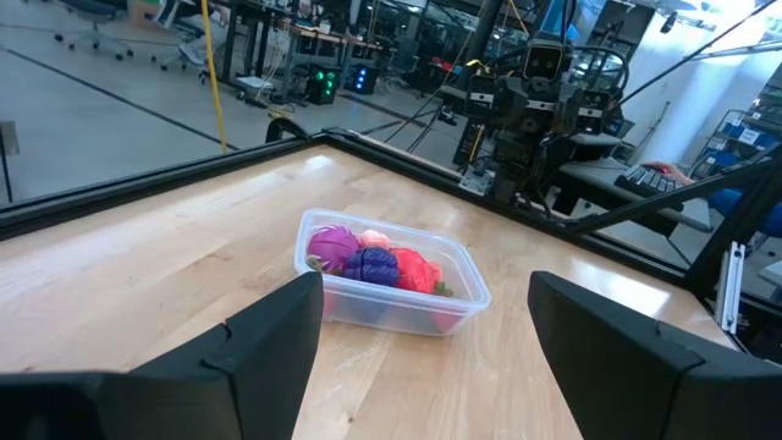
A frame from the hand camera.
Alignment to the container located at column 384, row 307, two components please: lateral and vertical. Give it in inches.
Left by 0.7 inches / down by 4.8 inches.
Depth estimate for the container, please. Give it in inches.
12.9 inches.
